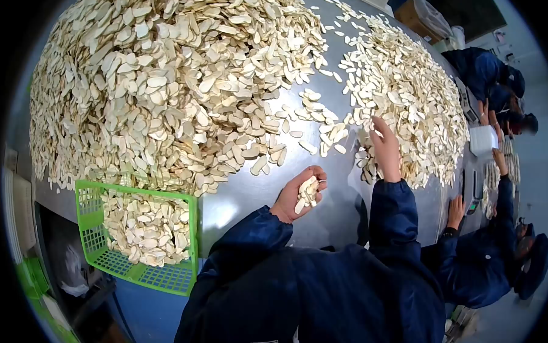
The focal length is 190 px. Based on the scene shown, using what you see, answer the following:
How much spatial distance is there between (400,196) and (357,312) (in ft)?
0.834

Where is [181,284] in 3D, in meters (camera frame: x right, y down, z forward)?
(-0.209, 0.241, 0.318)

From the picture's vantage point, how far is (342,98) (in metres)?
0.466

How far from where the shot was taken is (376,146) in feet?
1.187

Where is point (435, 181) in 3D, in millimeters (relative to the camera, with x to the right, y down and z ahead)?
(622, 28, 520)

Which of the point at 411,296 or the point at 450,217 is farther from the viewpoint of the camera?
the point at 450,217

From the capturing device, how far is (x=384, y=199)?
13.51 inches

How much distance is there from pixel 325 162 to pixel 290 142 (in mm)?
100

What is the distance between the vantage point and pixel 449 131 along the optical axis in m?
0.417

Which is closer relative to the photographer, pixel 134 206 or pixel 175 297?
pixel 175 297

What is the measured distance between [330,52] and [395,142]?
34.0 cm

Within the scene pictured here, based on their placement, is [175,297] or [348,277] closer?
[348,277]

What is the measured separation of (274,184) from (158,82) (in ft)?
1.040

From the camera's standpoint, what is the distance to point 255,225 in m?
0.362

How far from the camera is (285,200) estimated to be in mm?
375

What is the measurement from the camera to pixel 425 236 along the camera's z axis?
1.637ft

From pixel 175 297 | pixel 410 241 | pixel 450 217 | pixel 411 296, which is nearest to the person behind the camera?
pixel 411 296

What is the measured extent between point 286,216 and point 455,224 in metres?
0.756

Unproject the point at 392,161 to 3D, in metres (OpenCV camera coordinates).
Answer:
(0.250, -0.024, 0.339)

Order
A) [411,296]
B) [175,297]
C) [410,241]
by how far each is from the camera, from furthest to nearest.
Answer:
[410,241], [175,297], [411,296]

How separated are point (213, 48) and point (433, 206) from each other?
84.6 centimetres

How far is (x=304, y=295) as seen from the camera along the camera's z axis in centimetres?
20.2

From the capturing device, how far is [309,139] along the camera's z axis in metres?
0.442
